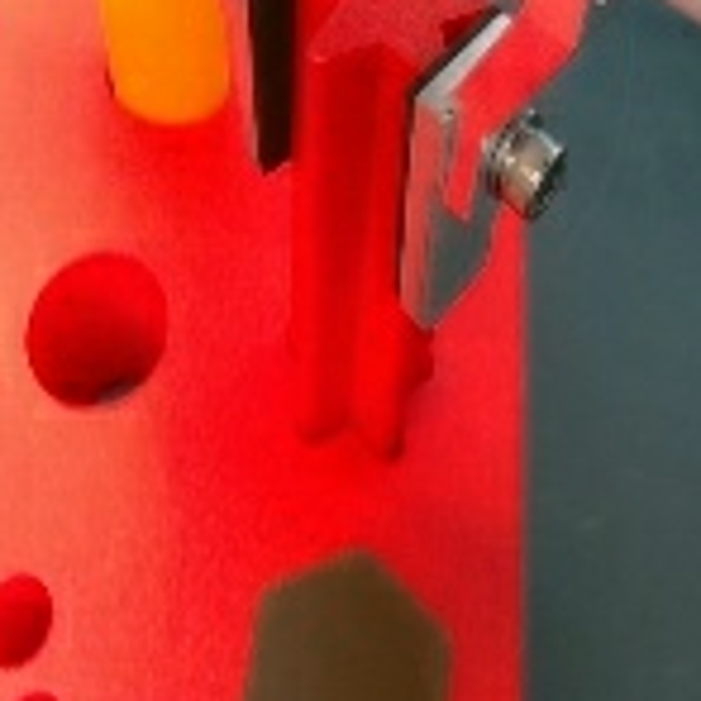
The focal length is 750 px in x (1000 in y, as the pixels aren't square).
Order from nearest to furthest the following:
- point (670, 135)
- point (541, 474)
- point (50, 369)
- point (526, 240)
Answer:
point (50, 369) < point (541, 474) < point (526, 240) < point (670, 135)

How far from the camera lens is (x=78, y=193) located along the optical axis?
7.78 inches

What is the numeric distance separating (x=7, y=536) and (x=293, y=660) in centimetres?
8.5

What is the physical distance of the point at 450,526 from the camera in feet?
0.554

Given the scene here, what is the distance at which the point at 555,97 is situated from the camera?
0.302 m

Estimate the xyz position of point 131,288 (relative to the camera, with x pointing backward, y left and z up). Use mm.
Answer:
(-197, 59, 12)

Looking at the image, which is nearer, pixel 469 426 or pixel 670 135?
pixel 469 426

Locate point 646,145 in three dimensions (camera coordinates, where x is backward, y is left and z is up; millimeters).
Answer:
(-295, -116, 61)

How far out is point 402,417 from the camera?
167 mm

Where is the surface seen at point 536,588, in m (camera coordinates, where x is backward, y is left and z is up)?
(-0.217, -0.054, -0.052)

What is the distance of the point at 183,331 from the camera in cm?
18.3

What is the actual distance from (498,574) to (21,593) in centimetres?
10.3

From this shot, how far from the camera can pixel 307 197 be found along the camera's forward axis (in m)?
0.141

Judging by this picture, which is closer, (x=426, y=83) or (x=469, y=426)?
(x=426, y=83)

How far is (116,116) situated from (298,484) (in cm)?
10.0

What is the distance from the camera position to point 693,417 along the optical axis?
246mm

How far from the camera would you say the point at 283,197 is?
203 mm

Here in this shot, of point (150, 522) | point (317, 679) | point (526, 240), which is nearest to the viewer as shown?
point (317, 679)

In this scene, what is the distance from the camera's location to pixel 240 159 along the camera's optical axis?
0.208m

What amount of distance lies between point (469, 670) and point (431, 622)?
5.4 cm

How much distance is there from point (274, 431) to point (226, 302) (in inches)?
1.18

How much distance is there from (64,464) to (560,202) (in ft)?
0.630
